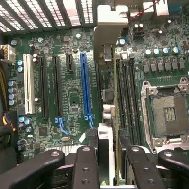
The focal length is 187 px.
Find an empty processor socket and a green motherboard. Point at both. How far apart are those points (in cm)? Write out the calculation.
Empty processor socket: at (168, 113), depth ~ 26.5 cm
Green motherboard: at (69, 104), depth ~ 27.0 cm
Offset in the image plane ~ 14.2 cm
Depth offset = 27.0 - 26.5 = 0.5 cm
Distance = sqrt(offset in the image plane**2 + depth offset**2) = sqrt(14.2**2 + 0.5**2) = 14.2 cm
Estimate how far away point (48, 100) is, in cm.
27.1
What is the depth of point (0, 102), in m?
0.264
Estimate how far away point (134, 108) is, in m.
0.265
